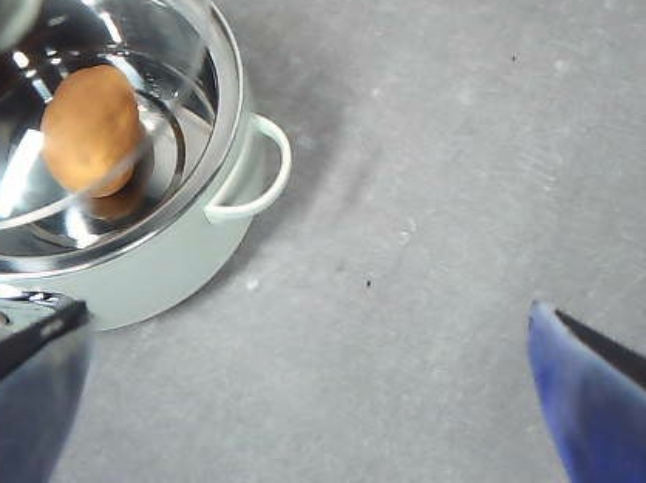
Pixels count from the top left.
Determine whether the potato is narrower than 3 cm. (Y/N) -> N
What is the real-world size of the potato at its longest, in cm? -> about 9.0 cm
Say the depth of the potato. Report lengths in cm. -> about 44.9 cm
